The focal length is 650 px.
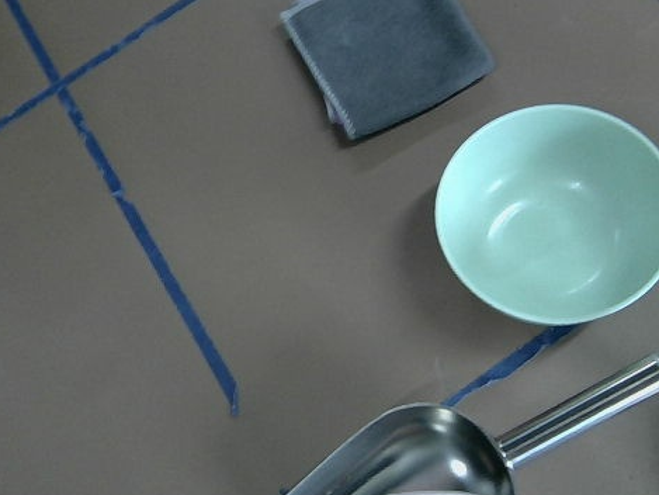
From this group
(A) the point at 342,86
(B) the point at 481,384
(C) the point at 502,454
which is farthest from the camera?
(A) the point at 342,86

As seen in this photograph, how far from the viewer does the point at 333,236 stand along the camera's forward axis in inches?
18.76

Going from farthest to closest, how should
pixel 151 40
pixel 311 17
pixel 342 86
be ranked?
pixel 151 40 → pixel 311 17 → pixel 342 86

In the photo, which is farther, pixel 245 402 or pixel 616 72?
pixel 616 72

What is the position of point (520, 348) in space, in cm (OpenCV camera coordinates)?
(12.4, 6.5, 41.3)

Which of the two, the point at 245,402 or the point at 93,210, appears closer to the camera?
the point at 245,402

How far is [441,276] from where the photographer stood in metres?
0.446

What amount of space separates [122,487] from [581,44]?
471 millimetres

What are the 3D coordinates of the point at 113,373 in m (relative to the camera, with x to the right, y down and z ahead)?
(-0.151, 0.088, 0.462)

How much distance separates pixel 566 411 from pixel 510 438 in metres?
0.038

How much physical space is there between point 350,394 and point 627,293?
184mm

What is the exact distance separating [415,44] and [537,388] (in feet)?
0.948

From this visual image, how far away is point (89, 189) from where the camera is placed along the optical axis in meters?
0.538

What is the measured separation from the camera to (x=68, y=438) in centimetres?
44.7

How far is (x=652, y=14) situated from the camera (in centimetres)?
51.4

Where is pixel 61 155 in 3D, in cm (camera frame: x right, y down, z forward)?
(-22.3, -7.7, 55.9)

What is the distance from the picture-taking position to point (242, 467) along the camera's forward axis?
416 mm

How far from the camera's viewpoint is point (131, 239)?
0.509 metres

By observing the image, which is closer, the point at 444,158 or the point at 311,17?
the point at 444,158

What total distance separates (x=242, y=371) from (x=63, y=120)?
0.288 metres

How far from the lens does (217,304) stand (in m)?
0.471

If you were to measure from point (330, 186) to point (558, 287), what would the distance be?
7.21 inches

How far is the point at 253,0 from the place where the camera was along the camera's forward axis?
1.967 feet
